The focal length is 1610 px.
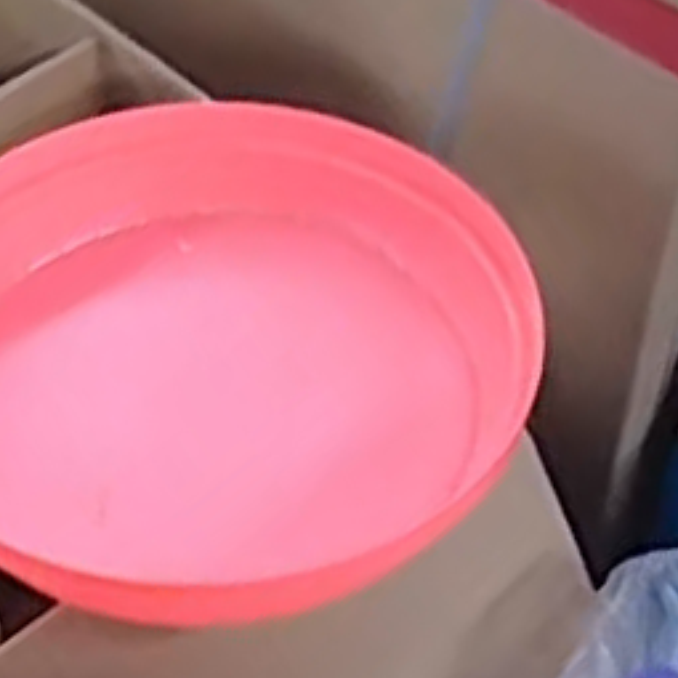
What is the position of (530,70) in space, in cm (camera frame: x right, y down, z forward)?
(8.5, -11.9, 70.5)

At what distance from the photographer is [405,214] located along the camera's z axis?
0.638 m

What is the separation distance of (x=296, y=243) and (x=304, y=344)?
0.048m

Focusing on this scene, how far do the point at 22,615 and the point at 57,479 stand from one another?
6.0cm

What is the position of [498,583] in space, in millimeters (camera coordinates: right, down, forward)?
(64, 96, 649)

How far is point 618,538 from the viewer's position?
2.667 ft

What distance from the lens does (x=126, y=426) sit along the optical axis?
0.603 meters

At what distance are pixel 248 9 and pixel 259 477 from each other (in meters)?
0.342

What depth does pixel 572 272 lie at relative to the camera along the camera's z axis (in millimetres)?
755

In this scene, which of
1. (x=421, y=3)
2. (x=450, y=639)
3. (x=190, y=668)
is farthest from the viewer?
(x=421, y=3)

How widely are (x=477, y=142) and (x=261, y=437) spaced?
0.721ft

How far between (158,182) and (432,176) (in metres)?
0.110

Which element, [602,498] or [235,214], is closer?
[235,214]

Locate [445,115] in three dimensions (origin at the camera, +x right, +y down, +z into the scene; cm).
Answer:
(5.0, -10.6, 76.1)

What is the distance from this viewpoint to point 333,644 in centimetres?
59.7

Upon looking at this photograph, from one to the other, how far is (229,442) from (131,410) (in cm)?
3.9

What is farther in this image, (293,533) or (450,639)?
(450,639)

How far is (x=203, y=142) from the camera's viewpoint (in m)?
0.650

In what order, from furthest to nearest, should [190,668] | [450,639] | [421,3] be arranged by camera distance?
[421,3]
[450,639]
[190,668]

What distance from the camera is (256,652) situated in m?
0.572

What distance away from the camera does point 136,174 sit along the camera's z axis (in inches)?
25.35

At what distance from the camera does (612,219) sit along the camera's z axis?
722 mm

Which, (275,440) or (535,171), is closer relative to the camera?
(275,440)
